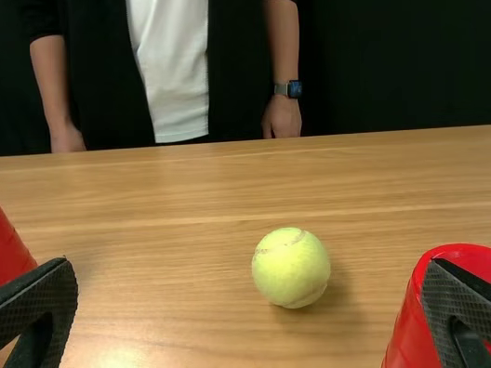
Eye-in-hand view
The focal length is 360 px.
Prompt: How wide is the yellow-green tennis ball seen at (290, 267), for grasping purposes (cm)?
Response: 6.4 cm

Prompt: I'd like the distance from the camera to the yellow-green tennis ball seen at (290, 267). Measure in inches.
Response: 10.8 in

